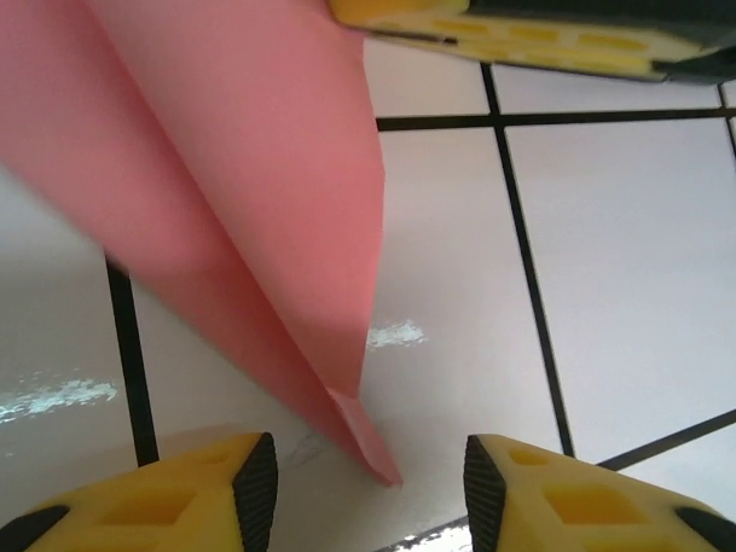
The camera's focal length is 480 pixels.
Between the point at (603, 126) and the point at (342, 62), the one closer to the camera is the point at (342, 62).
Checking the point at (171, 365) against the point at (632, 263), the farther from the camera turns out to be the point at (632, 263).
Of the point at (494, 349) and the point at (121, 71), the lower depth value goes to the point at (121, 71).
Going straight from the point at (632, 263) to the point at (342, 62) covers 0.10 m.
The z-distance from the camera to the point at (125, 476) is 0.07 m.
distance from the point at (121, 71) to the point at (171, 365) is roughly 0.06 m
